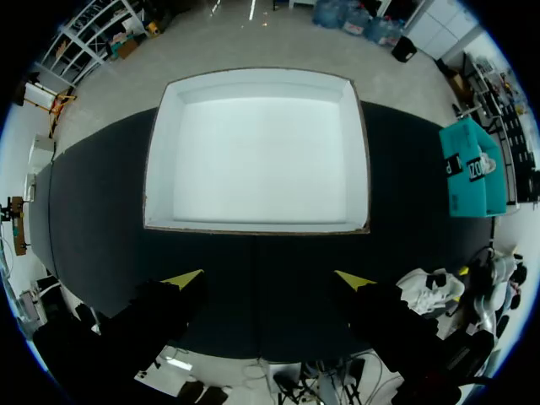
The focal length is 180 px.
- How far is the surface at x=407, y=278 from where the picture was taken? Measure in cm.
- Roughly 31 cm.
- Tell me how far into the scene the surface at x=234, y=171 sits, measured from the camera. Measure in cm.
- Roughly 35 cm.
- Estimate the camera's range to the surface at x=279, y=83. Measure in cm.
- Roughly 30 cm.
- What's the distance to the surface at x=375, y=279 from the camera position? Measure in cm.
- Roughly 35 cm.
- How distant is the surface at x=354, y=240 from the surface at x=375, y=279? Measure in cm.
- Roughly 12 cm.
